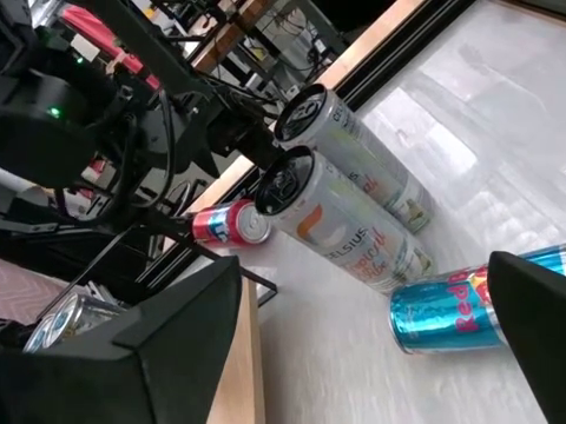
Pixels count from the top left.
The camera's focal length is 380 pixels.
Would shifting the red can at <230, 225> to the left, in the camera's view, reduce its clearance from the blue can at <442, 316>?
Answer: no
Splitting the photo into two halves along a vertical line through the gripper, is the blue can at <442, 316> missing from the left or right part?
Answer: left
Would the blue can at <442, 316> lead if the red can at <230, 225> and the blue can at <442, 316> got reeled in toward the camera together?
Answer: yes
Of the red can at <230, 225> and the blue can at <442, 316>, is the red can at <230, 225> the one that isn't nearer the camera?
Answer: yes
